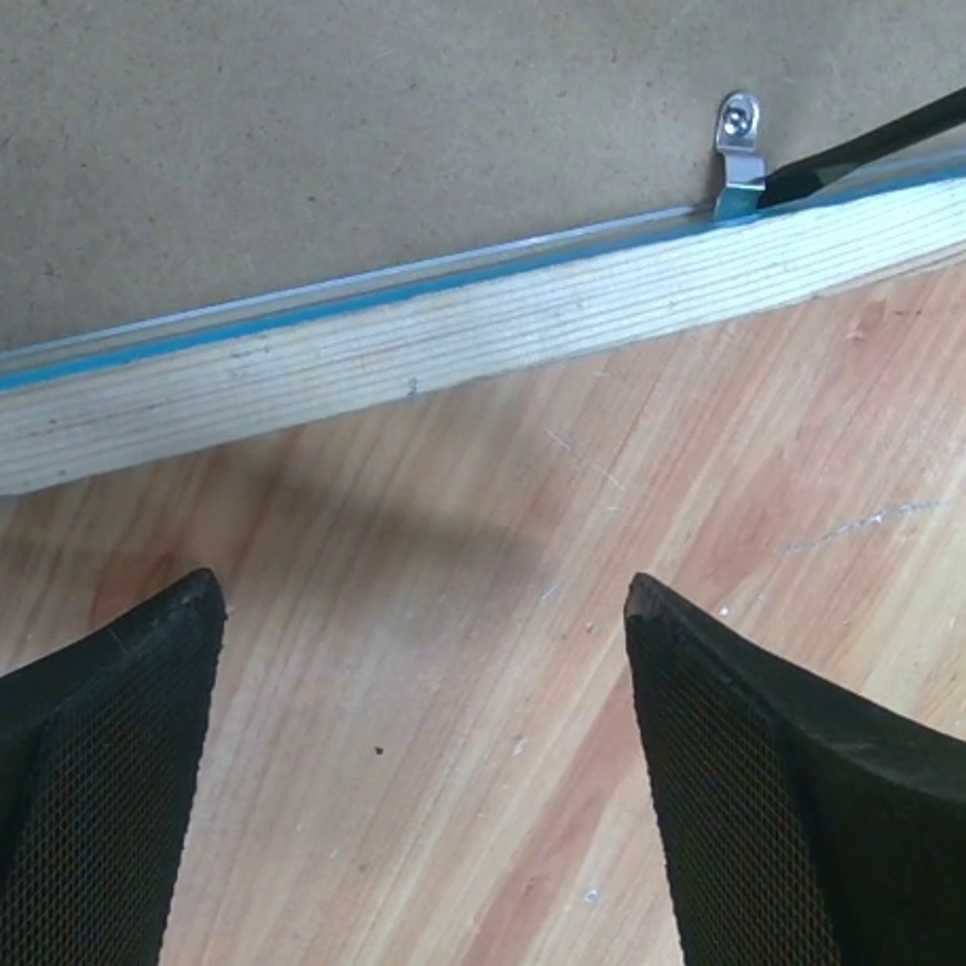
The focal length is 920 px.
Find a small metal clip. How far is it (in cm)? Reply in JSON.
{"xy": [740, 110], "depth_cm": 15.0}
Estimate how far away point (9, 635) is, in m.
0.142
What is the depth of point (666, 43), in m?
0.144
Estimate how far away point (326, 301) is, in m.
0.138
